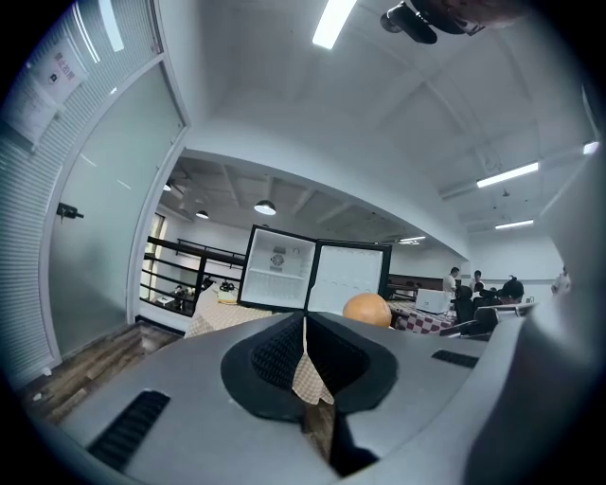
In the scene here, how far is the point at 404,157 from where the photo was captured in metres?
2.501

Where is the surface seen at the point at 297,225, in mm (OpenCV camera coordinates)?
(-208, -534, 4637)

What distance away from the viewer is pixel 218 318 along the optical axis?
0.544m

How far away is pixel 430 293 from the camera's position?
1309 millimetres

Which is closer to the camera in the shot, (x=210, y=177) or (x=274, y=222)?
(x=210, y=177)

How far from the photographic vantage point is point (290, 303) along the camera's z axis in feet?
2.845

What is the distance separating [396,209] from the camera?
7.653ft

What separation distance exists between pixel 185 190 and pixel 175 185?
368 millimetres

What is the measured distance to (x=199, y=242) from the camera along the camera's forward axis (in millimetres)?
4531

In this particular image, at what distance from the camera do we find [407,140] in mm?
2096

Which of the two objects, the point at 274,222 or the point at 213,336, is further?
the point at 274,222

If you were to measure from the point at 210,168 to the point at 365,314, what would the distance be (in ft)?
14.629

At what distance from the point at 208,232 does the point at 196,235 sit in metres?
0.497

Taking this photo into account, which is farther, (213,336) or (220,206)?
(220,206)

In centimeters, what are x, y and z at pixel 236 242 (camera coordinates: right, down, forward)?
(-246.4, 2.8, 490.1)

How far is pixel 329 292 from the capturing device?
2.525 ft

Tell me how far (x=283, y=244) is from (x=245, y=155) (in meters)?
1.413
